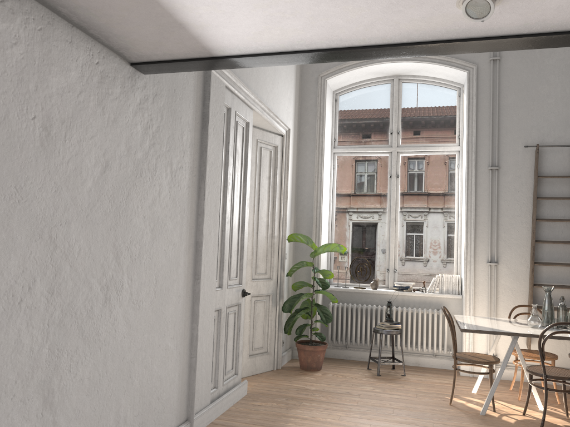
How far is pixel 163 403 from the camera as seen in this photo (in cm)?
331

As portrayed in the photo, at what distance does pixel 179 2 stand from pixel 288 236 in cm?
413

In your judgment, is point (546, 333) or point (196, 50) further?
point (546, 333)

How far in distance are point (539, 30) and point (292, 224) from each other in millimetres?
4481

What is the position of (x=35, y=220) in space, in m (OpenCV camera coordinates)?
(-1.10, 0.01, 2.18)

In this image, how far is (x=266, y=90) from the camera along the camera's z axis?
531cm

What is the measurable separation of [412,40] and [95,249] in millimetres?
1923

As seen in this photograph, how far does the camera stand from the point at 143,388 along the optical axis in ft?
10.1

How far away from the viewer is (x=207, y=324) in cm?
396

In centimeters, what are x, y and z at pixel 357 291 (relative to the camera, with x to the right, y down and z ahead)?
(96, 97, 655)

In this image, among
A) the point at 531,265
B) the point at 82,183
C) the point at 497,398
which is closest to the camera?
the point at 82,183

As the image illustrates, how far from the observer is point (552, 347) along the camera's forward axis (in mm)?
5709

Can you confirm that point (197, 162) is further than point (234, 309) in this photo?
No

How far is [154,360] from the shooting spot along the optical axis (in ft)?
10.5

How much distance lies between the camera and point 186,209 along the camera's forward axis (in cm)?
358

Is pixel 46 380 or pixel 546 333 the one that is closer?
pixel 46 380

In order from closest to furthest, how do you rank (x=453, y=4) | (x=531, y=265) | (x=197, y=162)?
(x=453, y=4) < (x=197, y=162) < (x=531, y=265)

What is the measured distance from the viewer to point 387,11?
83.6 inches

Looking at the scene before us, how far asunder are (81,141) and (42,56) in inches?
17.0

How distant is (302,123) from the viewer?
672cm

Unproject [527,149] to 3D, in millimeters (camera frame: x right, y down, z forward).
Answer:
(2921, -817, 5934)

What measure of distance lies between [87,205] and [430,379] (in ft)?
15.0

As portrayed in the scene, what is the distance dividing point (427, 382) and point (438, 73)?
393 centimetres
